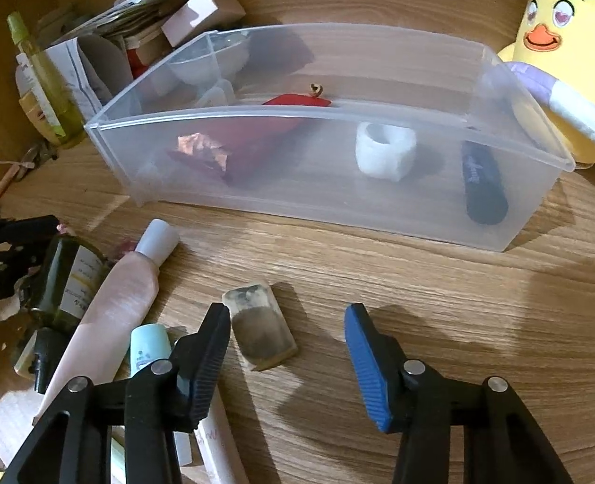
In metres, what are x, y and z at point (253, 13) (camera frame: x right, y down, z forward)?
(-0.050, -0.277, 0.275)

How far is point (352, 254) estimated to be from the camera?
0.15m

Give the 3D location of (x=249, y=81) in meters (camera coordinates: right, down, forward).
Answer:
(-0.046, -0.159, 0.256)

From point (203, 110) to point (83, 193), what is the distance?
0.20 metres

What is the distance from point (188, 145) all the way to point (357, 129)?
8.5cm

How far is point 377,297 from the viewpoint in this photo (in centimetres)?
13.9

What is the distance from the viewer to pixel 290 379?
0.12m

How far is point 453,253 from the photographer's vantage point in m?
0.15

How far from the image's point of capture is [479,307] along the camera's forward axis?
0.13 metres

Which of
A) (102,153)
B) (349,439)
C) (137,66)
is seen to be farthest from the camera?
(137,66)

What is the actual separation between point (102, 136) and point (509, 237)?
243 millimetres

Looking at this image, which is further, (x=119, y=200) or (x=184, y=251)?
(x=119, y=200)

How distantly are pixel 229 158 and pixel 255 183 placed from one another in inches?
0.81

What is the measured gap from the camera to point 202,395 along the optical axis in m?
0.07

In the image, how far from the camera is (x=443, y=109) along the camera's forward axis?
22.3 centimetres

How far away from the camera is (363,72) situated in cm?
22.1

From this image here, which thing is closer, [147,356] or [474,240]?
[147,356]

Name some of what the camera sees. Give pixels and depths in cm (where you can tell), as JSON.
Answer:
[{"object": "yellow plush chick", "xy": [574, 67]}, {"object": "translucent bin", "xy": [337, 208], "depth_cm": 15.4}, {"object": "small murky clear packet", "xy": [262, 327]}, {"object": "black tube", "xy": [484, 185], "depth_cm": 10.8}]
